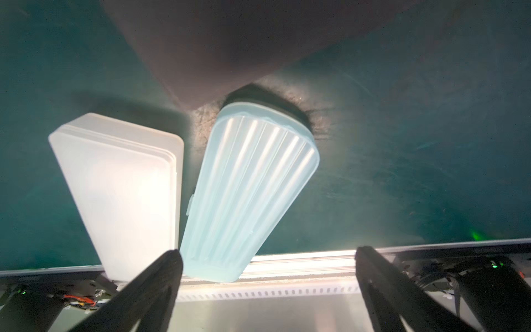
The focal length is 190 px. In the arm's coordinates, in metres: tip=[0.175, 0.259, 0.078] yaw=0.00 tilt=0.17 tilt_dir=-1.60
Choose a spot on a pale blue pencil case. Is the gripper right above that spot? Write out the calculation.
Pale blue pencil case: pixel (249, 187)
Where the gripper would land: (266, 186)
Offset right in the picture ≈ -0.012 m
Offset up in the picture ≈ -0.001 m
Picture right, in the arm's axes = (cos(yaw), sin(yaw)) = (cos(0.00), sin(0.00)) = (1.000, 0.000)
Picture up, in the arm's axes = (-sin(yaw), cos(yaw)) = (0.000, 1.000)
Move = offset right · picture right + offset up · picture up = -0.012 · (1.000, 0.000) + (-0.001) · (0.000, 1.000) = (-0.012, -0.001) m
Goal = tip + move = (0.175, 0.259) + (-0.012, -0.001) = (0.163, 0.258) m
Distance to move = √((-0.012)² + (-0.001)²) = 0.012 m
Lined up (within 0.02 m)? 0.012 < 0.02, so yes
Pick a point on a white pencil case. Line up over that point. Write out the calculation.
White pencil case: pixel (120, 184)
Where the gripper would land: (266, 186)
Offset right in the picture ≈ -0.103 m
Offset up in the picture ≈ 0.006 m
Picture right, in the arm's axes = (cos(yaw), sin(yaw)) = (cos(0.00), sin(0.00)) = (1.000, 0.000)
Picture up, in the arm's axes = (-sin(yaw), cos(yaw)) = (0.000, 1.000)
Move = offset right · picture right + offset up · picture up = -0.103 · (1.000, 0.000) + 0.006 · (0.000, 1.000) = (-0.103, 0.006) m
Goal = tip + move = (0.175, 0.259) + (-0.103, 0.006) = (0.072, 0.265) m
Distance to move = √((-0.103)² + 0.006²) = 0.103 m
Lined up before moving (within 0.02 m)? 0.103 ≥ 0.02, so no
